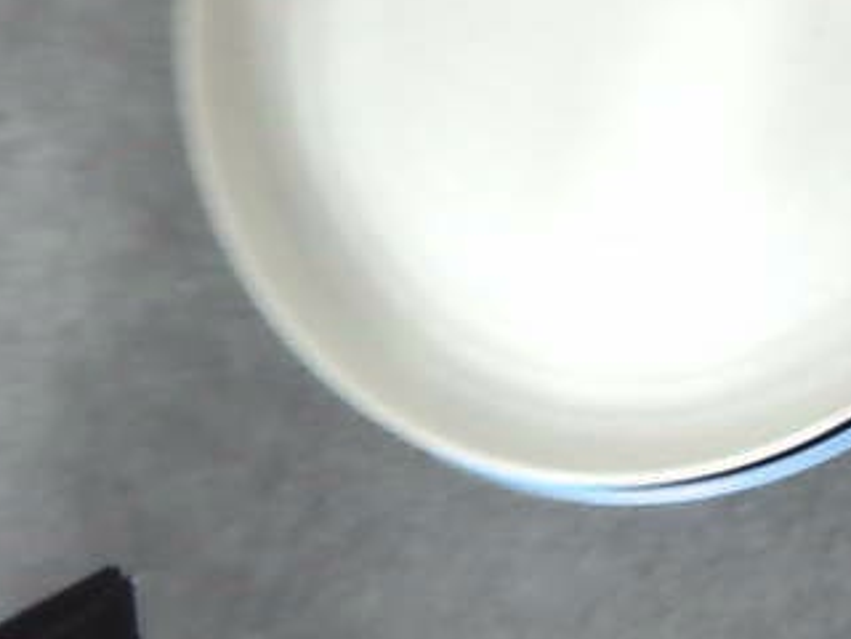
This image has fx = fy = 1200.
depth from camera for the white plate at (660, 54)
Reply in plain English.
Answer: It's roughly 10.7 inches from the lens.
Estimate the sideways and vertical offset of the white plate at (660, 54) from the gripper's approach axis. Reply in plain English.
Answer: It's 0.7 inches to the right and 1.1 inches up in the gripper's frame.
